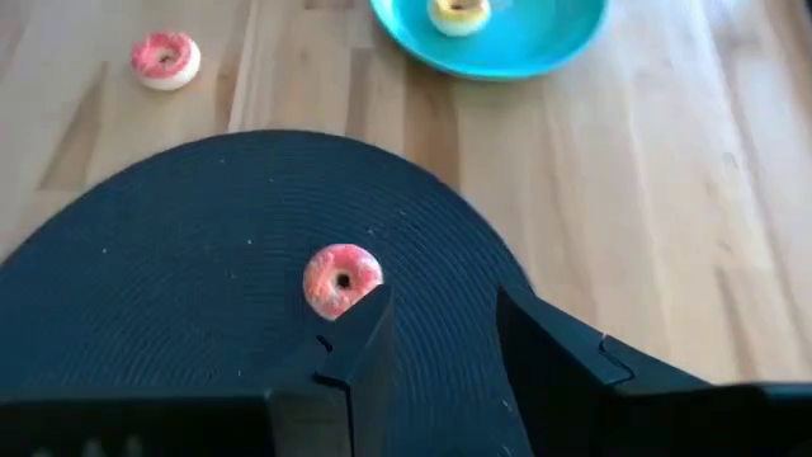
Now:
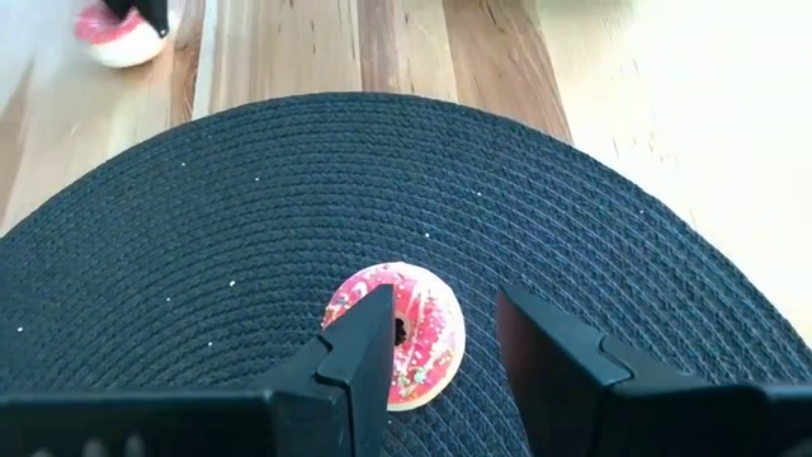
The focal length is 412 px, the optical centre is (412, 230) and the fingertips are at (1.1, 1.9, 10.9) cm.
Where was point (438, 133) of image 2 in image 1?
[386, 172]
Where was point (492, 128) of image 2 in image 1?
[420, 177]
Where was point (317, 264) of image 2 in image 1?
[301, 238]
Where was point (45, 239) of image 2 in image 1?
[122, 194]
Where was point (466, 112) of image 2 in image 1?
[406, 163]
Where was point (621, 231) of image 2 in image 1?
[477, 250]
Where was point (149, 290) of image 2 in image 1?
[192, 238]
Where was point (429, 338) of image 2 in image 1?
[362, 285]
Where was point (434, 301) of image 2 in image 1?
[368, 267]
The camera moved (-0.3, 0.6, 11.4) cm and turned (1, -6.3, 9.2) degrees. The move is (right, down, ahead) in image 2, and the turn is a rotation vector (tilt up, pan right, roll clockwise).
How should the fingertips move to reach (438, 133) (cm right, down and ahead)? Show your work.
Same point in image 1: (386, 172)
Lens distortion: small
Without the rotation = (386, 172) rotated by (-1, 6.3, -9.2) degrees = (423, 181)
Shift in y = 181 - 133 = 48 px
Pixels from centre = 181 - 230 = -49 px
Depth = (focal length * move down - pixels from centre * move ahead) / shift = (412 * 0.6 - (-49) * 11.4) / 48 = (247.2 - (-558.6)) / 48 = 805.8 / 48 = 16.8 cm
Right of the camera = (x - centre x) * depth / focal length = (438 - 412) * 16.8 / 412 = 1.1 cm
Down from the camera = (y - centre y) * depth / focal length = (133 - 230) * 16.8 / 412 = -4.0 cm
Offset = (right, down, depth) - fingertips = (1.1, -4.0, 16.8) - (1.1, 1.9, 10.9) = (0.0, -5.9, 5.9) cm
Between the fingers? no
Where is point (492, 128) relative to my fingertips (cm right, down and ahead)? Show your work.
Same point in image 1: (420, 177)
Lens distortion: small
Without the rotation = (420, 177) rotated by (-1, 6.3, -9.2) degrees = (457, 180)
Shift in y = 180 - 128 = 52 px
Pixels from centre = 180 - 230 = -50 px
Depth = (focal length * move down - pixels from centre * move ahead) / shift = (412 * 0.6 - (-50) * 11.4) / 52 = (247.2 - (-570)) / 52 = 817.2 / 52 = 15.7 cm
Right of the camera = (x - centre x) * depth / focal length = (492 - 412) * 15.7 / 412 = 3.0 cm
Down from the camera = (y - centre y) * depth / focal length = (128 - 230) * 15.7 / 412 = -3.9 cm
Offset = (right, down, depth) - fingertips = (3.0, -3.9, 15.7) - (1.1, 1.9, 10.9) = (1.9, -5.8, 4.8) cm
Between the fingers? no
